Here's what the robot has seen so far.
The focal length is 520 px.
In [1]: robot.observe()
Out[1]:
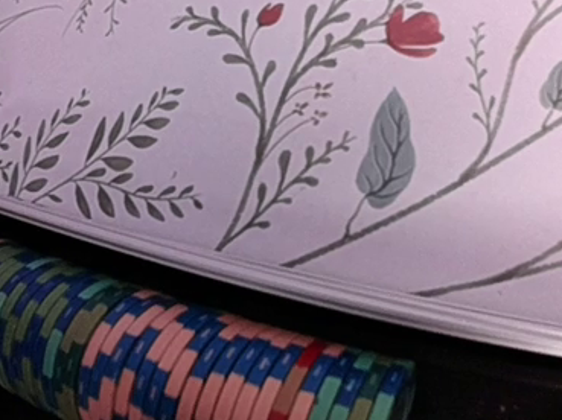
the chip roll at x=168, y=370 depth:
9.7 cm.
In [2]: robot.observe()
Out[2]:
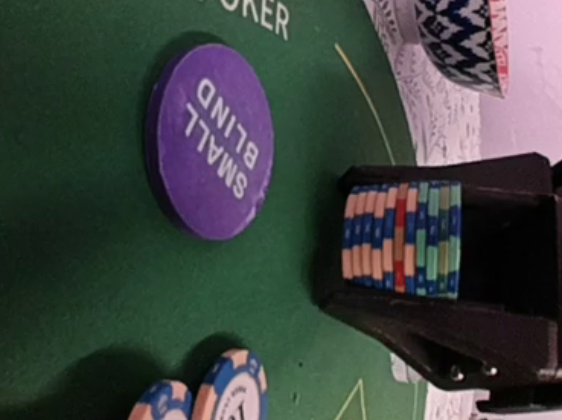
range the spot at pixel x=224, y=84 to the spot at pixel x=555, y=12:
61.1 cm.
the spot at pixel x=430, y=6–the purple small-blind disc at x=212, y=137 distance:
17.0 cm.
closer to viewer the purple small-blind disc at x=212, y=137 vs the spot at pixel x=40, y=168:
The spot at pixel x=40, y=168.
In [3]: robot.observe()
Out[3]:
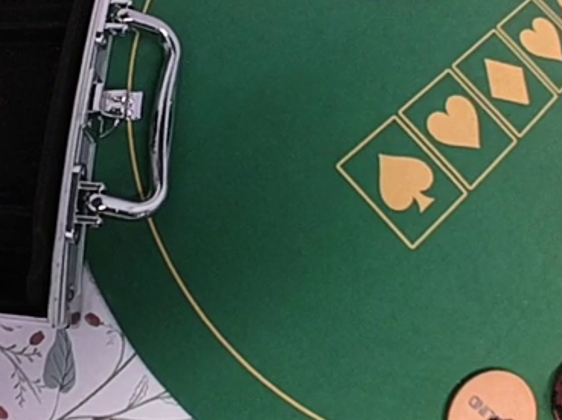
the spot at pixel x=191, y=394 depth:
22.4 cm.
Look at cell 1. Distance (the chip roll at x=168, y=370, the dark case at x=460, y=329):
5.7 cm.
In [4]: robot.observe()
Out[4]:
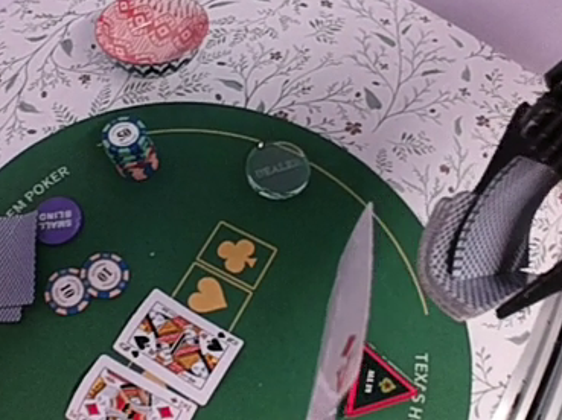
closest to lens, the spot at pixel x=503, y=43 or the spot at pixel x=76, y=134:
The spot at pixel x=76, y=134.
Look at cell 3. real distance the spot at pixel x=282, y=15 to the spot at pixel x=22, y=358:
22.2 cm.
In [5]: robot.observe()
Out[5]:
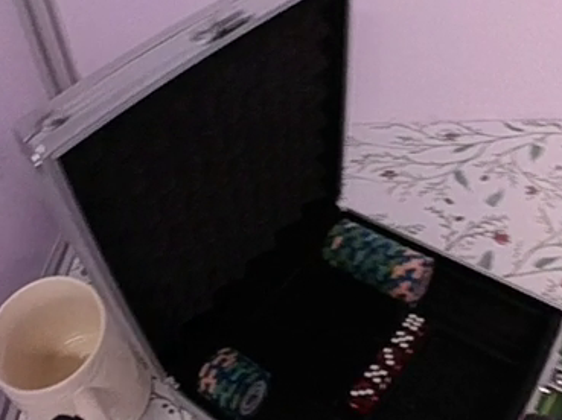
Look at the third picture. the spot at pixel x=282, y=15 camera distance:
26.9 cm.
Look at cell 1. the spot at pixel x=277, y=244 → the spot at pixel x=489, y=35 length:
8.1 cm.
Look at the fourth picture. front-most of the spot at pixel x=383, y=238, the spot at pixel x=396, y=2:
The spot at pixel x=383, y=238.
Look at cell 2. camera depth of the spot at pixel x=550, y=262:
16.9 cm.
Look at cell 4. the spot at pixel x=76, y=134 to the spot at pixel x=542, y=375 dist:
49.6 cm.
